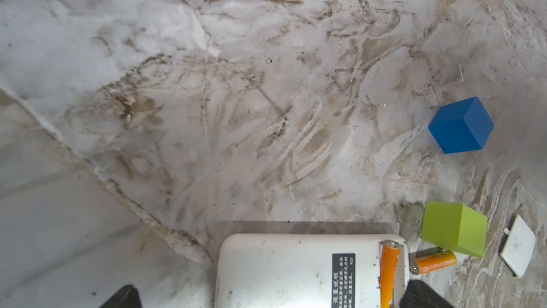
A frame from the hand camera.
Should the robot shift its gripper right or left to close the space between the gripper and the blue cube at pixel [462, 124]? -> right
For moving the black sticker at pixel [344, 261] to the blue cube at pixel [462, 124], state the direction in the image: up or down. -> up
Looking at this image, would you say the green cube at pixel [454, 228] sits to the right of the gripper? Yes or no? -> Yes.
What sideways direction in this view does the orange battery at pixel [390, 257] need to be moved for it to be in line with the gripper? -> left
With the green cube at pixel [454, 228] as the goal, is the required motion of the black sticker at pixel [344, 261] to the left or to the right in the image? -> right
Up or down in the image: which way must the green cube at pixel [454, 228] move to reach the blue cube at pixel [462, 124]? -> up
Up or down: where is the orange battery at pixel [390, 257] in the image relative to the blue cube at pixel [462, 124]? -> down
